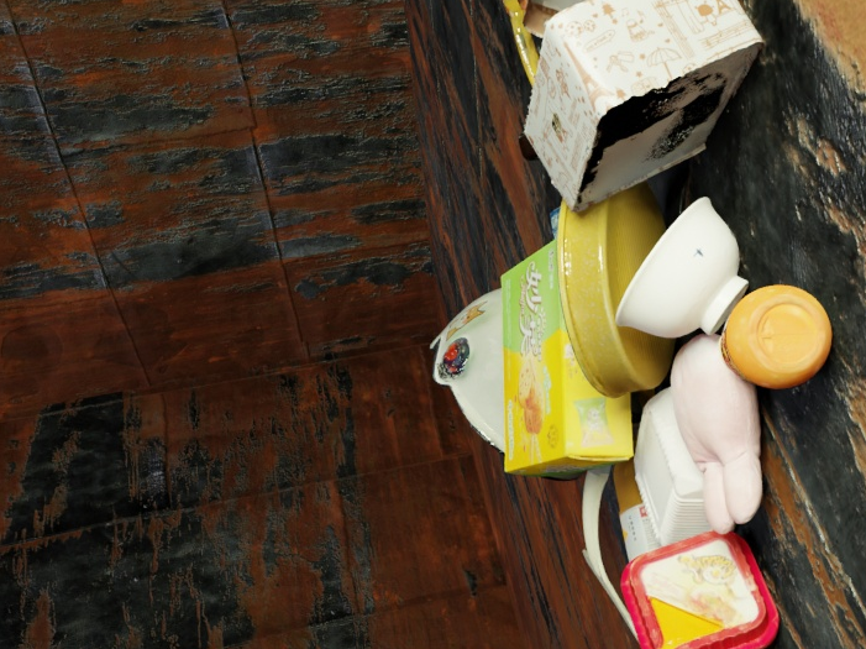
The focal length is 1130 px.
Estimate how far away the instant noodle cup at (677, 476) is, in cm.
103.5
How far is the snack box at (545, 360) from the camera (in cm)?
109.1
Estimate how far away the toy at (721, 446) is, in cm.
90.5
